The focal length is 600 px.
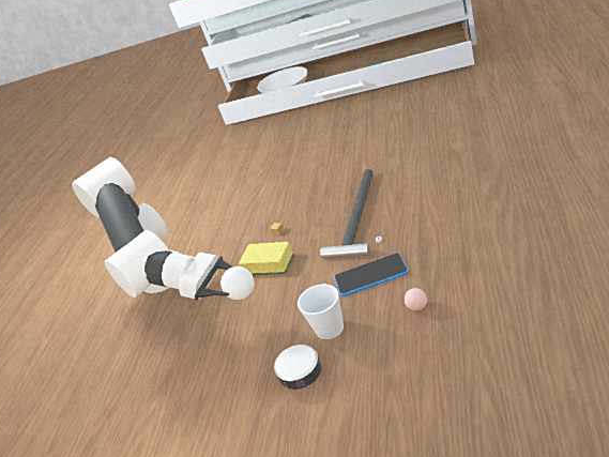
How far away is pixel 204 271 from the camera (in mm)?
1207

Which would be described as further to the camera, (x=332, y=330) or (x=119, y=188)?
(x=119, y=188)

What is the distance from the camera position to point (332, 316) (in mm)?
1138

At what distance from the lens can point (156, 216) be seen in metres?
1.432

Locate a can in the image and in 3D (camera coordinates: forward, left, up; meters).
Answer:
(298, 367), at (1.094, 0.012, -0.255)

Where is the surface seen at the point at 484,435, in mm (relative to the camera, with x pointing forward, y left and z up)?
(915, -274, -315)

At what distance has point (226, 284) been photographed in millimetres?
1182

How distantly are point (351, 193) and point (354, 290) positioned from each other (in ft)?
1.273

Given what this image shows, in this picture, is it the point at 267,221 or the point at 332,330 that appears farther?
the point at 267,221

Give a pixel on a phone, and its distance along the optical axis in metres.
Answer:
(370, 274), 1.280 metres

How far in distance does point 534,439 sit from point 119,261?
822 mm

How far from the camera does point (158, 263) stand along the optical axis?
1216mm

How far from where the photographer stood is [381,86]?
6.565 ft

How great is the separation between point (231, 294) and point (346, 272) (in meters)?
0.269

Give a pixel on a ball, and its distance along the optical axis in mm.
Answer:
(238, 283), 1176 mm

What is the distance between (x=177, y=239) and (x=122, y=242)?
403mm

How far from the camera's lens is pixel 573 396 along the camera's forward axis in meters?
0.922

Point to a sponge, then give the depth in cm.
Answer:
(267, 258), 138.7 cm

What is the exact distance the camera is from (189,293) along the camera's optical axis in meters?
1.190

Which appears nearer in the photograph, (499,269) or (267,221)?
(499,269)

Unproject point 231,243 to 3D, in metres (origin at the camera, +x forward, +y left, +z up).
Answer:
(1.560, 0.190, -0.039)
